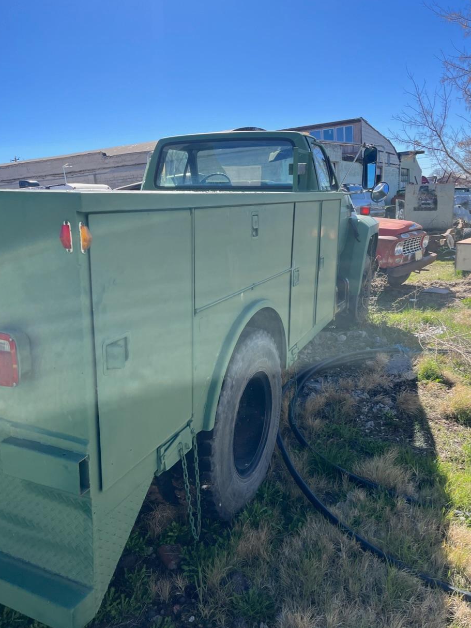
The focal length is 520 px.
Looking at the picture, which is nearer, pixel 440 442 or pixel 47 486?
pixel 47 486

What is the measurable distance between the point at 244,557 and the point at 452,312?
522 centimetres

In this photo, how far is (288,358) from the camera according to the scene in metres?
3.33

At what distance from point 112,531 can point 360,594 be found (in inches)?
48.1

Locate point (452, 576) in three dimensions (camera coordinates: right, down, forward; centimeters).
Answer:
(101, 122, 242)

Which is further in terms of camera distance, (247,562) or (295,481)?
(295,481)

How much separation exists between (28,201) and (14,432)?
0.73 m

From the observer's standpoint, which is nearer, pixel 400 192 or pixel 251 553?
pixel 251 553

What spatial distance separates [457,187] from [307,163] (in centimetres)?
1479

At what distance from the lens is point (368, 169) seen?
191 inches

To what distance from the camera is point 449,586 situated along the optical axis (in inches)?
91.7

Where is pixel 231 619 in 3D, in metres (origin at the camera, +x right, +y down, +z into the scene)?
(-0.02, 1.28, 2.18)

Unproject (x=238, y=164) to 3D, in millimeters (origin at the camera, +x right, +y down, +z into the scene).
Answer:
(21, -1224, 4229)

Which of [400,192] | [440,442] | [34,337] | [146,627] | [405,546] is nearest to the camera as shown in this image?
[34,337]

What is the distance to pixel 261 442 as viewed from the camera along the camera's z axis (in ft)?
10.1

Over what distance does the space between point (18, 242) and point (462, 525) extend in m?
2.57

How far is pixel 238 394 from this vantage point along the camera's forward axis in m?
2.53

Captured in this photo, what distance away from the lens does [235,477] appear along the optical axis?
2631mm

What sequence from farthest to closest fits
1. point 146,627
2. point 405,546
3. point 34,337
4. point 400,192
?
point 400,192, point 405,546, point 146,627, point 34,337

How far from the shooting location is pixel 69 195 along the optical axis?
144 centimetres

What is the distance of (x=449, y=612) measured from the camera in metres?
2.23

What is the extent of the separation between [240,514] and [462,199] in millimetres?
16384

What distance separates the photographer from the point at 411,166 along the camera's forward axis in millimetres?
32758
